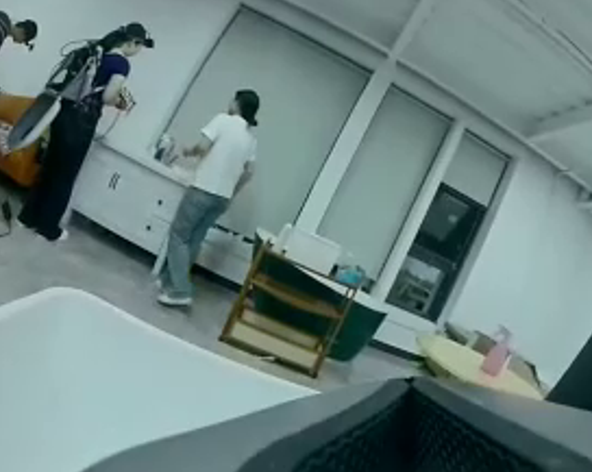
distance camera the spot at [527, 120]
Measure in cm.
Looks like 257.5 centimetres.

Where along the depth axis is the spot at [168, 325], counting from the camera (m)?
Around 1.986 metres.

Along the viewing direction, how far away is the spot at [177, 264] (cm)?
Approximately 222.0 centimetres.

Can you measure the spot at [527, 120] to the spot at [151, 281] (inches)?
About 141.7 inches.

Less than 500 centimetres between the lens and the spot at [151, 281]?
yes

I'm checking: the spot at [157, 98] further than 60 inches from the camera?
yes

